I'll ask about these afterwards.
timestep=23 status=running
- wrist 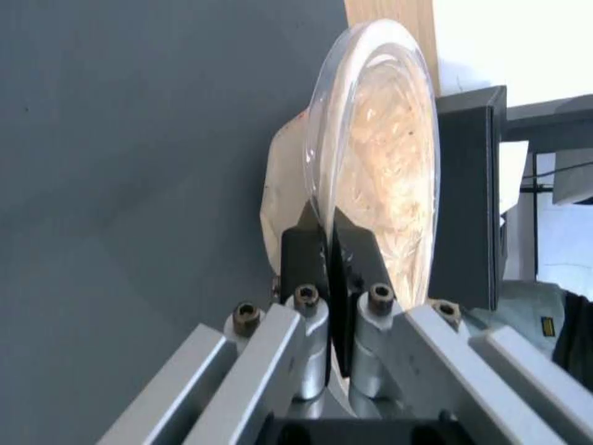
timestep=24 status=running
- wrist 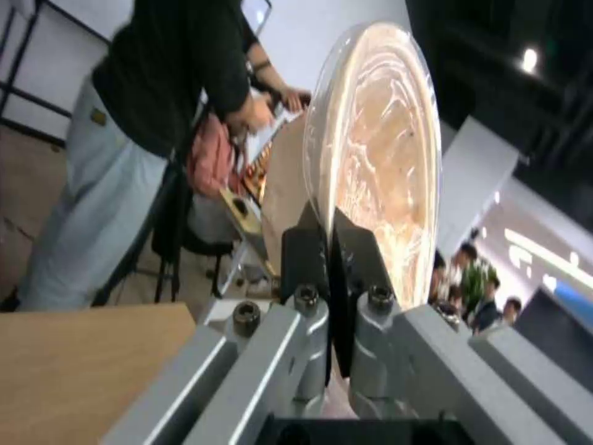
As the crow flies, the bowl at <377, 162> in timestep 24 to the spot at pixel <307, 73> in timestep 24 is 138 in.
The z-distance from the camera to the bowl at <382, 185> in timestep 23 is 8 in.
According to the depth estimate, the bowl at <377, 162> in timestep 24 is 8 in from the camera.
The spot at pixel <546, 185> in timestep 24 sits 188 in from the camera.
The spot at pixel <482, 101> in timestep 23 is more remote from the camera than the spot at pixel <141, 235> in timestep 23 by 8 in.
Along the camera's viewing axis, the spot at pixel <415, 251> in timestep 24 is 9 in out.
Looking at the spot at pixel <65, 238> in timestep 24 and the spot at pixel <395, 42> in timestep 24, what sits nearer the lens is the spot at pixel <395, 42> in timestep 24.
